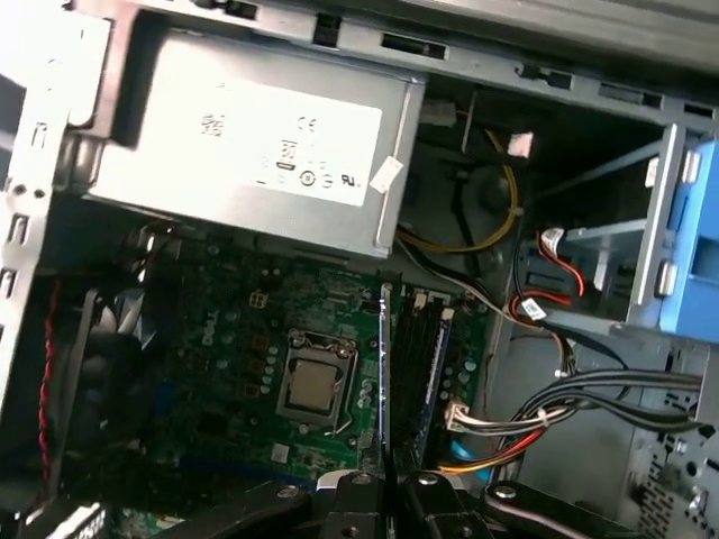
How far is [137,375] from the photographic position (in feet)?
0.84

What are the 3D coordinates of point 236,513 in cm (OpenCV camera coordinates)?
(-2.5, 5.0, 9.2)

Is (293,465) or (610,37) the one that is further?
(293,465)

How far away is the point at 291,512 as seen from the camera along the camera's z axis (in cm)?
9.8

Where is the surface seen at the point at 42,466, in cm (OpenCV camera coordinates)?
(-13.7, 8.3, 19.2)

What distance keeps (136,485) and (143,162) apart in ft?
0.69

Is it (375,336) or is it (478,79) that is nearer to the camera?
(478,79)

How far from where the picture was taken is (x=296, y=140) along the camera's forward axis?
0.19 metres

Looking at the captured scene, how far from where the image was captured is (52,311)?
185mm

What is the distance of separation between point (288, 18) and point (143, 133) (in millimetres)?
77

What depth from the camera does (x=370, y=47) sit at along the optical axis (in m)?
0.18

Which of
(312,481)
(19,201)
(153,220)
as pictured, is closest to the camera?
(19,201)

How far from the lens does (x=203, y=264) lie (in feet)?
1.08

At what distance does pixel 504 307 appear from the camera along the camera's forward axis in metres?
0.32

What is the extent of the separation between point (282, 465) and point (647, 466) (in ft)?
0.92

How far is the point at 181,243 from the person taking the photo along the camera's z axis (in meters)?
0.31

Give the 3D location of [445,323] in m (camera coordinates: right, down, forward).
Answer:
(0.062, 0.034, 0.316)

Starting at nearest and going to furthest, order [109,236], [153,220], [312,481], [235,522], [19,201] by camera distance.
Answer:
[235,522] → [19,201] → [109,236] → [153,220] → [312,481]

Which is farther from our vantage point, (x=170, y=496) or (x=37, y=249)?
(x=170, y=496)

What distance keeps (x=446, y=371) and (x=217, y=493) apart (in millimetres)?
175

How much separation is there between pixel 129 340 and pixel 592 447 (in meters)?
0.35

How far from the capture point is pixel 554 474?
35.6 centimetres

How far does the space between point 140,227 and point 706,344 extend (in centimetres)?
29.3
